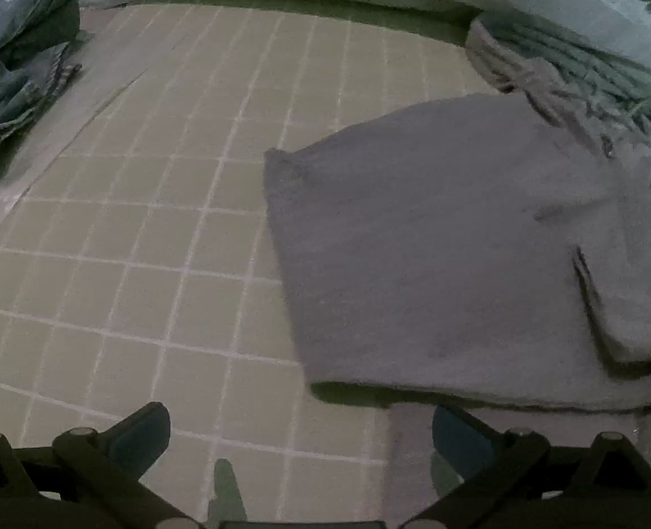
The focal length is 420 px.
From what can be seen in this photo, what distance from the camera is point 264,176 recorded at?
11.03 inches

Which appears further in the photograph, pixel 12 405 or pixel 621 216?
pixel 621 216

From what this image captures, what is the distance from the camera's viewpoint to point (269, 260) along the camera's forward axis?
24.6 centimetres

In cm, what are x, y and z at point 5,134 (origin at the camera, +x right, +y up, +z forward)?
(-26.7, 12.0, 26.9)

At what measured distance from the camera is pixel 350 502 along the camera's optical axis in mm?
180

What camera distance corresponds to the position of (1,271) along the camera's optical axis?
0.227 m

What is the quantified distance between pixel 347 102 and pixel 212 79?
12.0cm

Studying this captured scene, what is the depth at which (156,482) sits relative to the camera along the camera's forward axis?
17.6 cm

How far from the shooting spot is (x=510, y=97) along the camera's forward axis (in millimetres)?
341

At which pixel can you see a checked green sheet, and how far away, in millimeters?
(122, 259), 238 millimeters

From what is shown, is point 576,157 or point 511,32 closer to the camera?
point 576,157

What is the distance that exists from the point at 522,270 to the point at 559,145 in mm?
150

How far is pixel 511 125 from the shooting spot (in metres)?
0.323

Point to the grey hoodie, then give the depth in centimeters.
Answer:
[443,259], 25.3 centimeters

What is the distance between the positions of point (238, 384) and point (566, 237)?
243 millimetres

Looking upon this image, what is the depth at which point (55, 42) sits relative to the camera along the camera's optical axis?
34.0 centimetres

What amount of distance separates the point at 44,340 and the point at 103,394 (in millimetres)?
55

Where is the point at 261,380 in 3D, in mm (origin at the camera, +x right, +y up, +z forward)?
(-33, -59, 209)

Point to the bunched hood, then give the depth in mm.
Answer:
[555,68], 371 mm

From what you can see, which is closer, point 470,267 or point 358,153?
point 470,267
